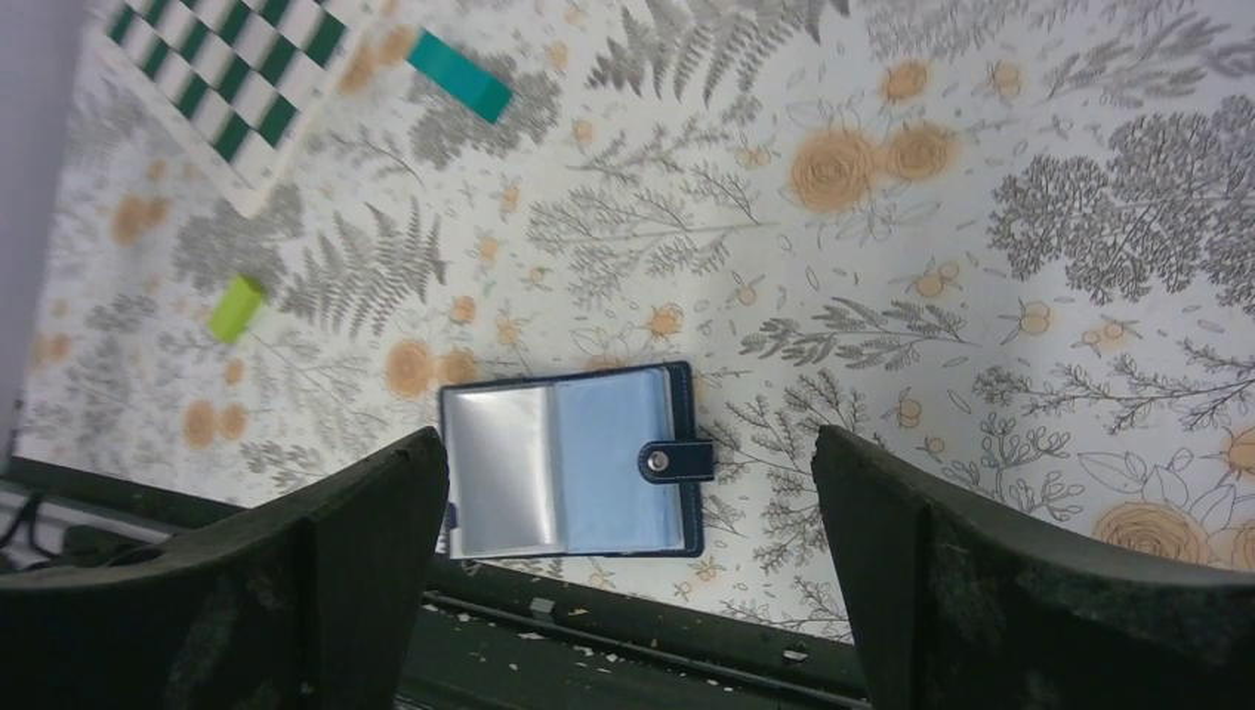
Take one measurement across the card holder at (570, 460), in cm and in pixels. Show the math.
Actual size ≈ 10.0 cm
Edges: (573, 374), (580, 556)
Apparent size = √((580 - 573)² + (556 - 374)²) = 182 px
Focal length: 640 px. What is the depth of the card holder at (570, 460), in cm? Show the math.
Depth = focal length · actual size / apparent size = 640 · 10.0 / 182 = 35.2 cm
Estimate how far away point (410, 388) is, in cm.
42.4
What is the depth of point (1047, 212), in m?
0.291
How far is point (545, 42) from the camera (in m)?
0.411
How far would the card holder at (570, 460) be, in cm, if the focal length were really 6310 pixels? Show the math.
Depth = focal length · actual size / apparent size = 6310 · 10.0 / 182 = 346.7 cm
